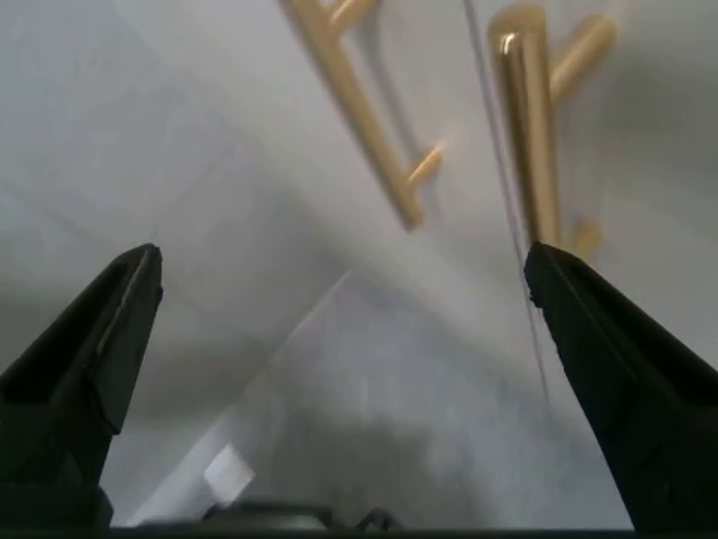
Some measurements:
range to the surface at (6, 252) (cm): 46
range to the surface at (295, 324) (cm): 92
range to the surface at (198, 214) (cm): 57
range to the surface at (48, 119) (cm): 42
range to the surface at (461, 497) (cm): 71
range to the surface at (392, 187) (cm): 22
